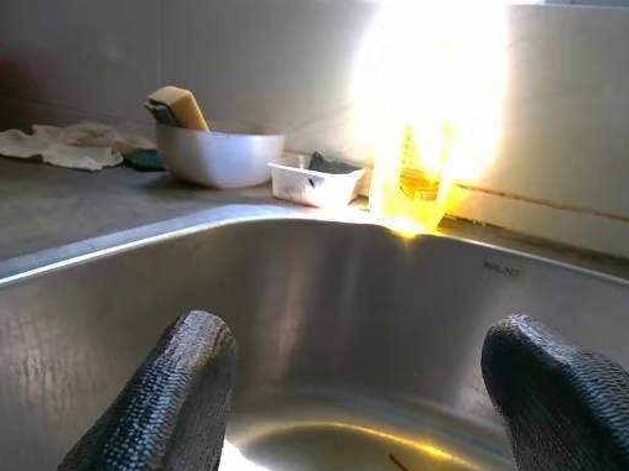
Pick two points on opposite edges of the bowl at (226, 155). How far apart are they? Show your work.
Physical size ≈ 11.6 cm
Opposite edges: (160, 155), (280, 155)
Size in the image = 280 − 160 = 120 px
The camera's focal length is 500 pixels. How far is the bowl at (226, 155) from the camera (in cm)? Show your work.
Depth = focal length × physical size ÷ size in the image = 500 × 11.6 ÷ 120 = 48.3 cm
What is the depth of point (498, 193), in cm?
45.6
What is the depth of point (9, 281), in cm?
24.5
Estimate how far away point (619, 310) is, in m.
0.37
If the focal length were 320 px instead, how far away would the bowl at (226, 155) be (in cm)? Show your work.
Depth = focal length × physical size ÷ size in the image = 320 × 11.6 ÷ 120 = 30.9 cm
